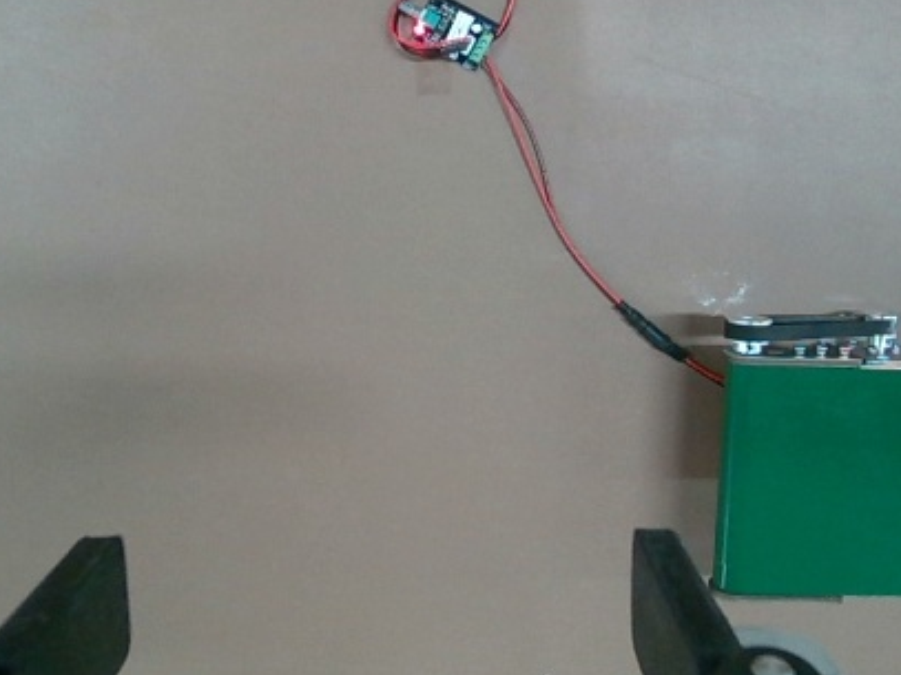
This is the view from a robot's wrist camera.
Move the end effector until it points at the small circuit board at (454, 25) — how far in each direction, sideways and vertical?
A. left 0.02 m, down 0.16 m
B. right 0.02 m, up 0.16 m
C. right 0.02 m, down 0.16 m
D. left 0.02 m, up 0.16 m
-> B
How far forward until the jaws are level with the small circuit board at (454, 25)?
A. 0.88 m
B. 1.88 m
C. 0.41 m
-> C
